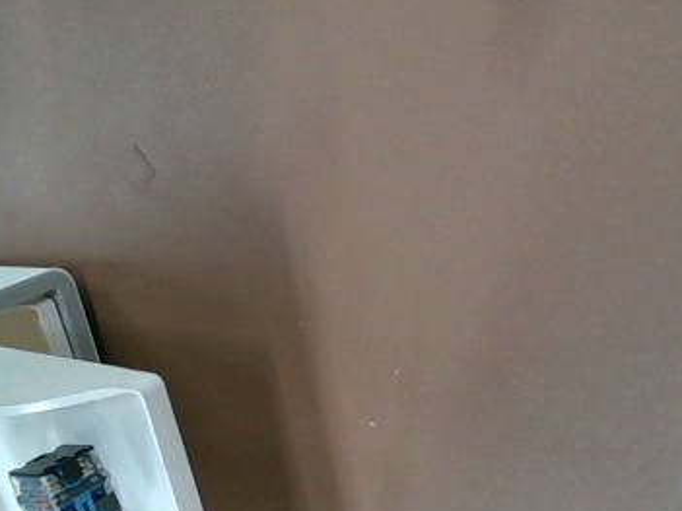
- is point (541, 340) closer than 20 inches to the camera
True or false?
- True
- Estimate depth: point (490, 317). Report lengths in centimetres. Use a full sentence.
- From the viewpoint of this photo, point (490, 317) is 29.7 centimetres away.
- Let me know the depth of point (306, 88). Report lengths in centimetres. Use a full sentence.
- The camera is separated from point (306, 88) by 32.3 centimetres.
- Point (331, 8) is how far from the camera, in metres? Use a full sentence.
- The distance between the lens and point (331, 8) is 0.303 metres.
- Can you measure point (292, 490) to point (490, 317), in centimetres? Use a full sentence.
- Measured point to point, point (292, 490) and point (490, 317) are 17.8 centimetres apart.
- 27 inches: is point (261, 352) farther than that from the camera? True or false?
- False
